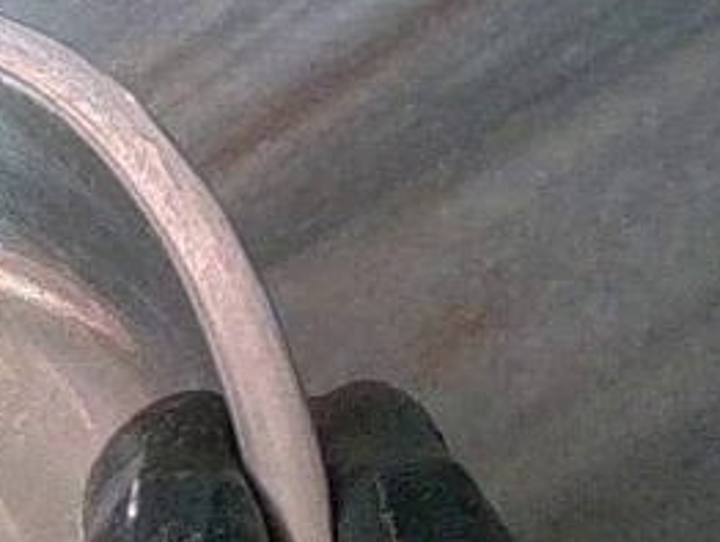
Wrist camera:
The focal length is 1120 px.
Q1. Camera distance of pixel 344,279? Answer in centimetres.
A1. 13.8 centimetres

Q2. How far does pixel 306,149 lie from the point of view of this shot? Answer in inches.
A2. 6.1 inches

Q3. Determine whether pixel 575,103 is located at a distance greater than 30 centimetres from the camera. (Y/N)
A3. N

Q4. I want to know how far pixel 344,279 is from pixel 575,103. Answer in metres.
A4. 0.034 metres

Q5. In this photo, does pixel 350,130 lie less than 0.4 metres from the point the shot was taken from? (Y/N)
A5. Y

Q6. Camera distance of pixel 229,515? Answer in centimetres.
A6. 6.8 centimetres

